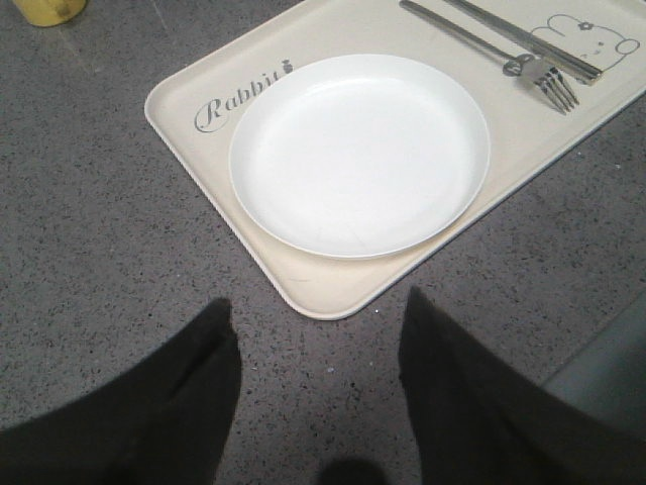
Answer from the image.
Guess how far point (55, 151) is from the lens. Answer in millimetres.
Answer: approx. 413 mm
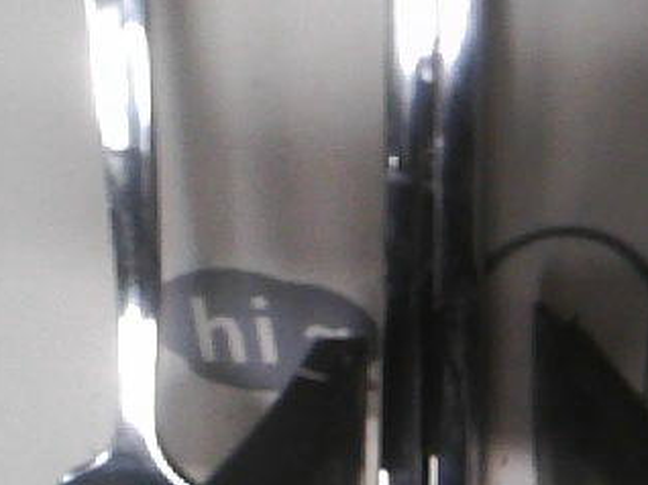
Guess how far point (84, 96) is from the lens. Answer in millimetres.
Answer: approx. 130 mm
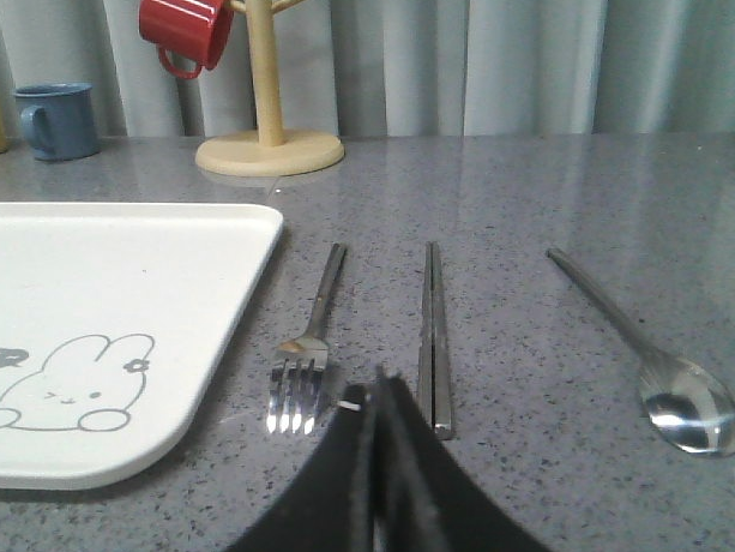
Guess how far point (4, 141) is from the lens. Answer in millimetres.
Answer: approx. 647 mm
